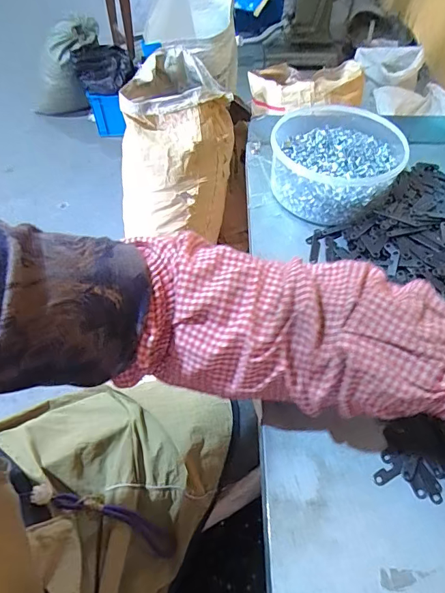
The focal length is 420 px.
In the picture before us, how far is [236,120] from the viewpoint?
148.0cm

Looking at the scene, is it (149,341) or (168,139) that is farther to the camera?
(168,139)

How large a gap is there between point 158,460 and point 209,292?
29.1 cm

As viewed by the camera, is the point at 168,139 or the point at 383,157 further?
the point at 168,139

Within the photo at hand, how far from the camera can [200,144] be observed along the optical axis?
44.87 inches

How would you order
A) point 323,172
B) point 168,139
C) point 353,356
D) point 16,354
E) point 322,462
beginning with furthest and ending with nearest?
point 168,139 → point 323,172 → point 322,462 → point 353,356 → point 16,354

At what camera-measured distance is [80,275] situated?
0.799ft

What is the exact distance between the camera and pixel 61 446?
455 mm

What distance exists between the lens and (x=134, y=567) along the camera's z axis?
45.2 cm

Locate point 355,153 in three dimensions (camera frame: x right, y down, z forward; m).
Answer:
(0.157, -0.168, 0.489)

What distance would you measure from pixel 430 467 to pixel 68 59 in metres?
2.135

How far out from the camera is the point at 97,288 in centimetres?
24.5

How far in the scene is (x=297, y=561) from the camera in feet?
0.905

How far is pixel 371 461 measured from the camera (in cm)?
31.6

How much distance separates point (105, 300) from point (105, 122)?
6.953 ft

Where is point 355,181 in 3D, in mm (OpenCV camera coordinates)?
(142, -123, 443)

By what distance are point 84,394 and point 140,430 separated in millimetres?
108

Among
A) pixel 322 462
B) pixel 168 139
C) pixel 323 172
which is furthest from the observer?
pixel 168 139

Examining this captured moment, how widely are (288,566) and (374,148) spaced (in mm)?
440

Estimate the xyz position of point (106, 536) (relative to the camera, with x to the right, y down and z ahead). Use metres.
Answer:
(-0.118, 0.244, 0.421)

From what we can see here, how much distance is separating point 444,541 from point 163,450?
0.978ft

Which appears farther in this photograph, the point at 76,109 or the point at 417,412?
the point at 76,109

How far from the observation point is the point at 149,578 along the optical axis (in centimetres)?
45.8
